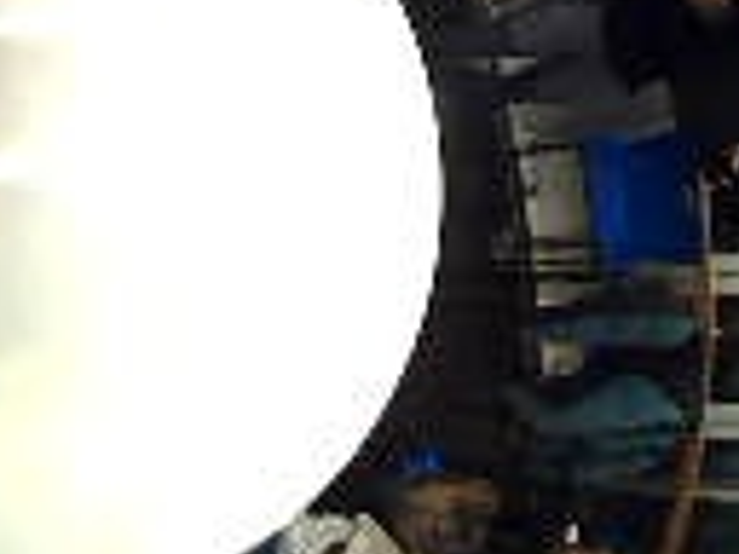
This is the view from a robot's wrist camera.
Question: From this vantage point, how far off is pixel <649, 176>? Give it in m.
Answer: The range from the camera to pixel <649, 176> is 1.35 metres.

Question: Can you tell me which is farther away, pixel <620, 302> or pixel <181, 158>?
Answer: In this photo, of pixel <620, 302> and pixel <181, 158>, the more distant one is pixel <620, 302>.

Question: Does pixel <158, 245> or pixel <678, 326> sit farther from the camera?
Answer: Between pixel <158, 245> and pixel <678, 326>, the object deeper in the scene is pixel <678, 326>.

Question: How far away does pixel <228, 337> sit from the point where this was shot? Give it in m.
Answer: Along the camera's viewing axis, pixel <228, 337> is 0.48 metres out.

